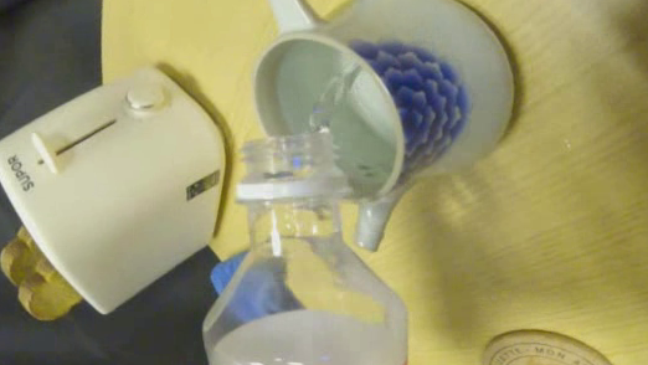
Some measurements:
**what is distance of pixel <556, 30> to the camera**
12.6 cm, roughly.

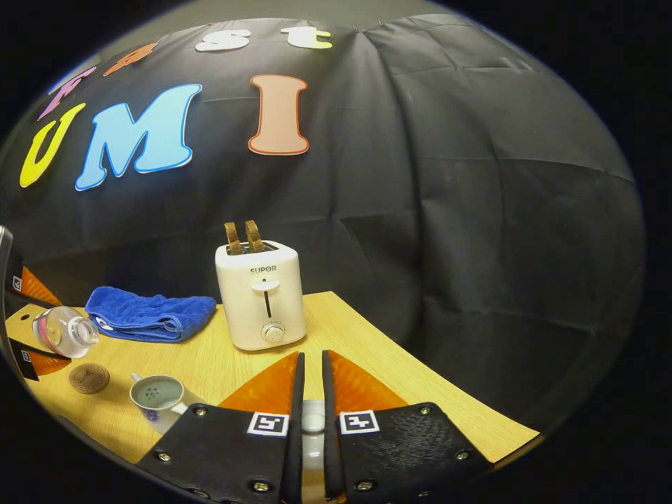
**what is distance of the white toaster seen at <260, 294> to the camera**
29.2 cm, roughly.

